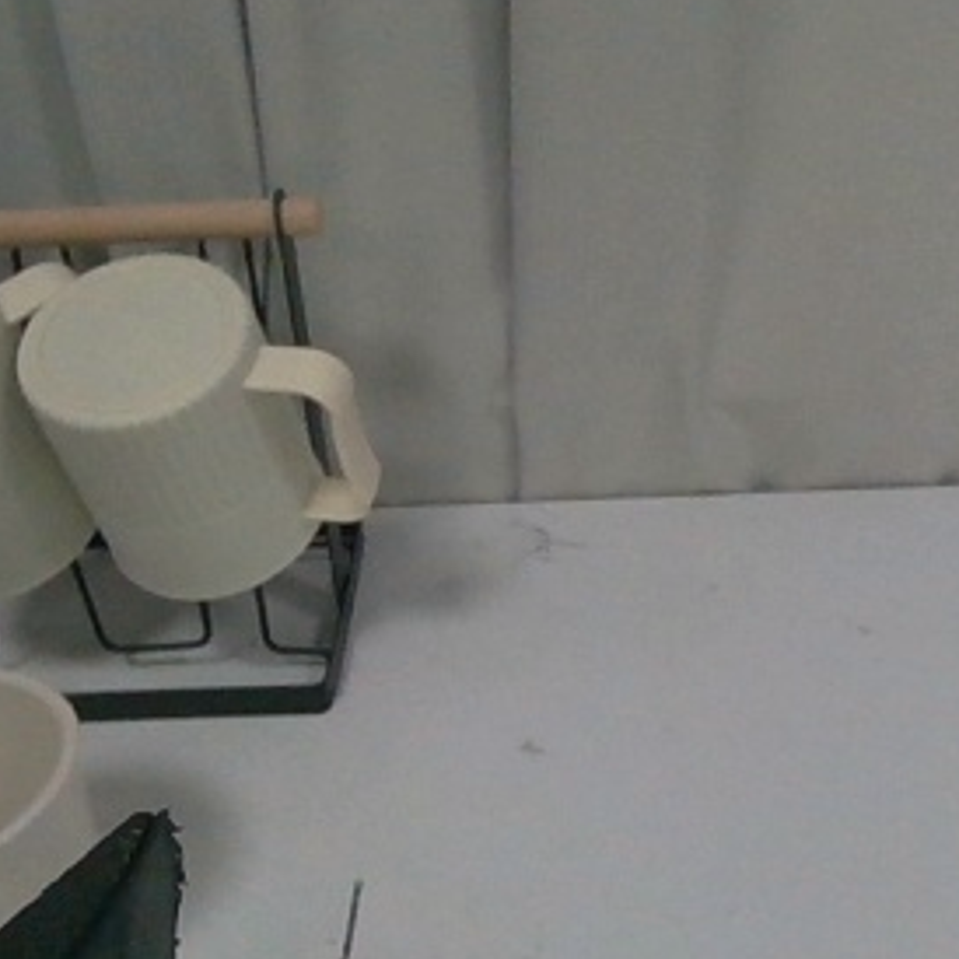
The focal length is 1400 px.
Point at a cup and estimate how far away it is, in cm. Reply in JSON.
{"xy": [162, 393], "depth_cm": 42.5}
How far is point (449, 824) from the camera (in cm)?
47.3
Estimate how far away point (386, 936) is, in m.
0.431
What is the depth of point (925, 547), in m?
0.613
